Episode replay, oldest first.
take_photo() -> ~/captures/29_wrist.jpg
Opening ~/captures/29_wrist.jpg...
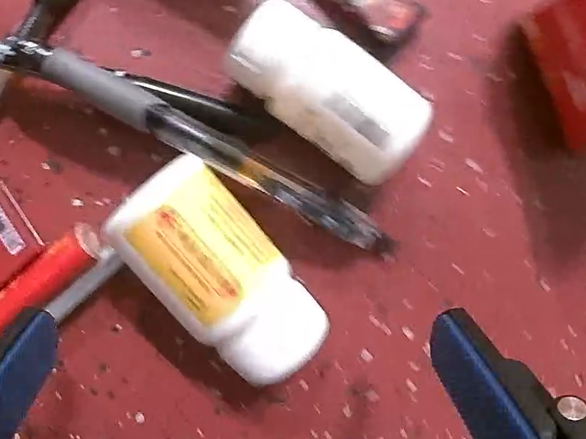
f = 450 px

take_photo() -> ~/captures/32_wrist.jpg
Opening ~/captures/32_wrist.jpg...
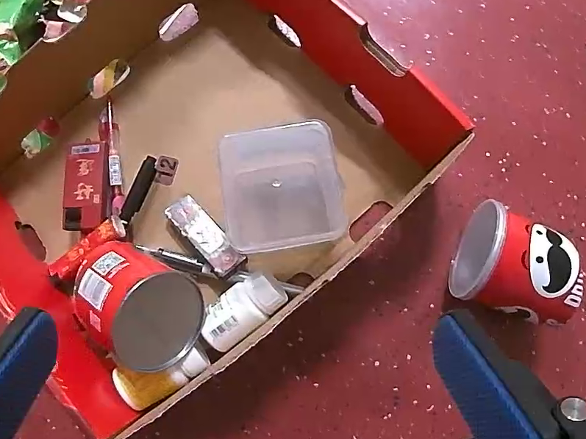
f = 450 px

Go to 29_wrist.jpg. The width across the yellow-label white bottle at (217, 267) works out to 3.4 cm.
